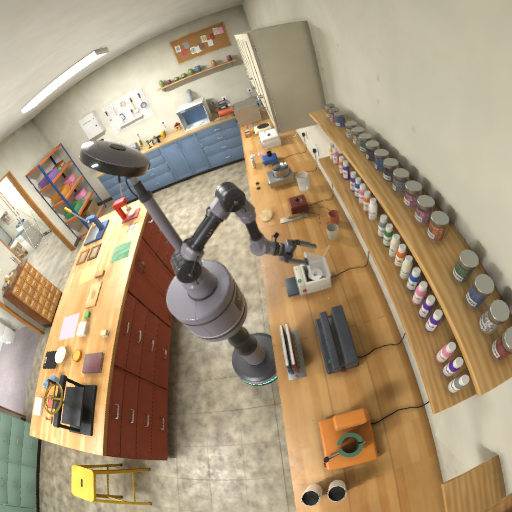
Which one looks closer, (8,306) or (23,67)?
(23,67)

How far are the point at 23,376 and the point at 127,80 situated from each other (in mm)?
5244

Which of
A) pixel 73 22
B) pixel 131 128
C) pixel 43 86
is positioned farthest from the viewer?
pixel 131 128

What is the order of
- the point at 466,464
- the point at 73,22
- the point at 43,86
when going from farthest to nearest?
the point at 43,86
the point at 73,22
the point at 466,464

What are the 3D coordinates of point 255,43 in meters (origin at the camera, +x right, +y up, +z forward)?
(-0.002, 1.064, 1.029)

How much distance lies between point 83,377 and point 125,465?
113.9 centimetres

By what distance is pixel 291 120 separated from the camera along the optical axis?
1375 mm

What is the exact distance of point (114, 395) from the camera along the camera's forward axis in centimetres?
144.9

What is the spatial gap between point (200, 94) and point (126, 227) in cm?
292.8

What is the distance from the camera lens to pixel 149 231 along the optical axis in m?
2.61

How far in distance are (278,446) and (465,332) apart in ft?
6.03

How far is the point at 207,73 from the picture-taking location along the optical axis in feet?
12.14

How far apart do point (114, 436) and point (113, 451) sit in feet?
0.35

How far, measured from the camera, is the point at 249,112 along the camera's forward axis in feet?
10.47

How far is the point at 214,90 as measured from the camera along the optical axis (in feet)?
12.96

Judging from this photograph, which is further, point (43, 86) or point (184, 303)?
point (43, 86)

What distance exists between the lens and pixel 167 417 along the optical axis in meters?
2.01

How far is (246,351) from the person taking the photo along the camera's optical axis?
65.98 inches

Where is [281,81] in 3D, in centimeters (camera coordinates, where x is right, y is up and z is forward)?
(13.6, 93.0, 119.7)

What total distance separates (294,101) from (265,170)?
3.719 ft

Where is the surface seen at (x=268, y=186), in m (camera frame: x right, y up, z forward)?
(0.108, 0.599, 2.228)

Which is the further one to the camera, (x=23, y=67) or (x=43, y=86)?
(x=43, y=86)

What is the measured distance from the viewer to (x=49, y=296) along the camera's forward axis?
3279mm
